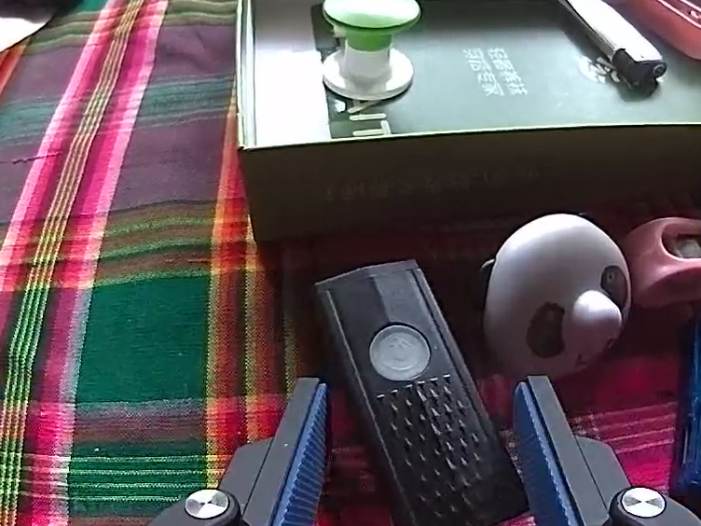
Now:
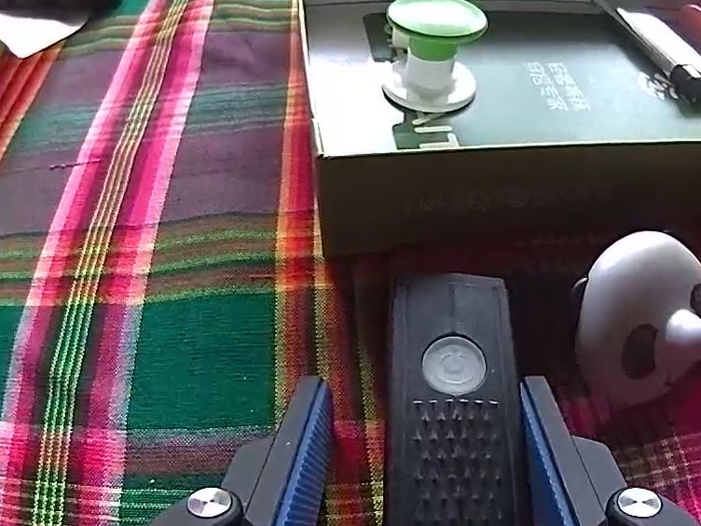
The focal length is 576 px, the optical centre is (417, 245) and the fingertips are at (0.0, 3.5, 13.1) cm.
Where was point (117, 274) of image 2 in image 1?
[71, 260]
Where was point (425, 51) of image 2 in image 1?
[359, 42]
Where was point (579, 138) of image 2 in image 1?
[513, 123]
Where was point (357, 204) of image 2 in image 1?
[285, 192]
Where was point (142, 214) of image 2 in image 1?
[94, 203]
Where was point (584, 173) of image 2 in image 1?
[518, 157]
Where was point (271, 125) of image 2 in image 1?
[216, 116]
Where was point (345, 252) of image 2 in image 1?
[275, 236]
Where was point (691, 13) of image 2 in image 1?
out of view
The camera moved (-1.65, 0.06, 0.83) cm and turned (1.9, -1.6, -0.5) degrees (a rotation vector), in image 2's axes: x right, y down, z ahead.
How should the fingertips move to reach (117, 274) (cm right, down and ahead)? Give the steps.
Match in image 1: (71, 260)
Lens distortion: too large to triangulate
Depth ≈ 14.7 cm
Right of the camera ≈ -8.5 cm
Down from the camera ≈ 0.8 cm
Offset = (right, down, depth) - fingertips = (-8.5, 0.8, 14.7) - (0.0, 3.5, 13.1) = (-8.5, -2.7, 1.6) cm
Between the fingers? no
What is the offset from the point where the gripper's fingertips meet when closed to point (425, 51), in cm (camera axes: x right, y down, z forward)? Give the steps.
Match in image 1: (359, 42)
Lens distortion: small
Corrected for the turn = (359, 42) rotated by (-1.9, 1.6, 0.5) degrees = (377, 63)
Disparity in x = 377 - 425 = -48 px
Pixels from centre = 377 - 417 = -40 px
Depth = (focal length * move right - pixels from centre * move ahead) / disparity = (576 * (-1.65) - (-40) * 0.83) / (-48) = (-950.4 - (-33.2)) / (-48) = -917.2 / (-48) = 19.1 cm
Right of the camera ≈ 0.3 cm
Down from the camera ≈ -6.7 cm
Offset = (right, down, depth) - fingertips = (0.3, -6.7, 19.1) - (0.0, 3.5, 13.1) = (0.3, -10.2, 6.0) cm
Between the fingers? no
